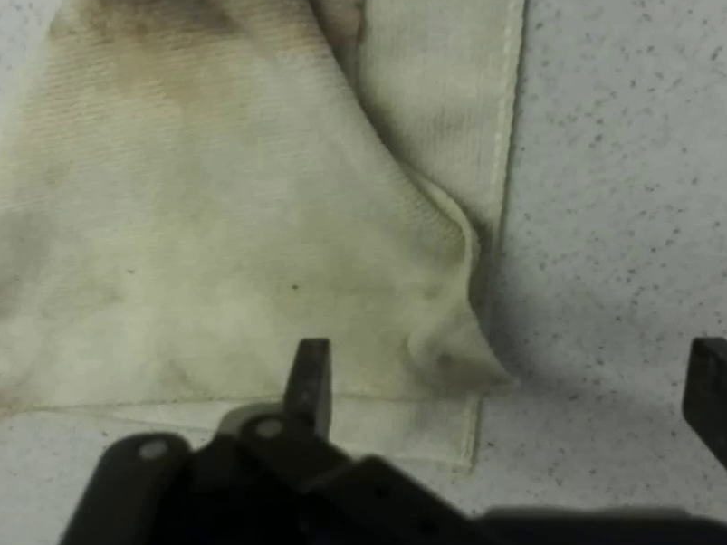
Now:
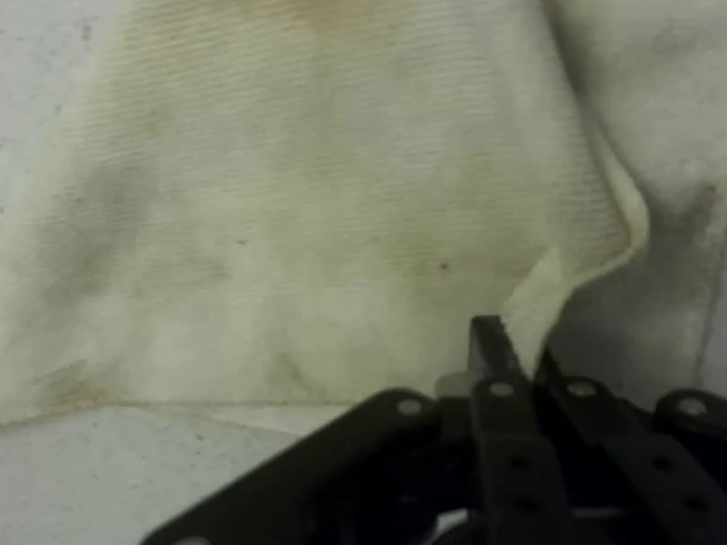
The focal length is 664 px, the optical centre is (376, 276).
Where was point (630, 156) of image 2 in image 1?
[425, 203]
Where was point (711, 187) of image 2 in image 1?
[484, 226]
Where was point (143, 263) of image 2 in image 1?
[48, 290]
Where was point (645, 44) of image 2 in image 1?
[427, 123]
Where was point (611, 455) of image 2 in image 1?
on the gripper
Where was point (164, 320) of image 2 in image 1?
[69, 336]
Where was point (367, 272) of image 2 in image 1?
[236, 293]
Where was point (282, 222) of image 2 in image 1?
[164, 254]
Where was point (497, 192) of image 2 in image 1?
[331, 230]
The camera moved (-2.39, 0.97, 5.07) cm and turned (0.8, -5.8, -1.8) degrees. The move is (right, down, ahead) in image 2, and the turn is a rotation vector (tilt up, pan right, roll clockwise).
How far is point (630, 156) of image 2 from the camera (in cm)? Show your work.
Match in image 1: (425, 203)
Lens distortion: small
Corrected for the turn = (425, 203) rotated by (-0.8, 5.8, 1.8) degrees = (495, 214)
Disparity in x = 495 - 630 = -135 px
Pixels from centre = 495 - 376 = 119 px
Depth = (focal length * move right - pixels from centre * move ahead) / disparity = (664 * (-2.39) - 119 * 5.07) / (-135) = (-1586.96 - 603.33) / (-135) = -2190.29 / (-135) = 16.2 cm
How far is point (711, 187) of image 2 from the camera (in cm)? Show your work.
Match in image 1: (484, 226)
Lens distortion: small
Corrected for the turn = (484, 226) rotated by (-0.8, 5.8, 1.8) degrees = (556, 239)
Disparity in x = 556 - 711 = -155 px
Pixels from centre = 556 - 376 = 180 px
Depth = (focal length * move right - pixels from centre * move ahead) / disparity = (664 * (-2.39) - 180 * 5.07) / (-155) = (-1586.96 - 912.6) / (-155) = -2499.56 / (-155) = 16.1 cm
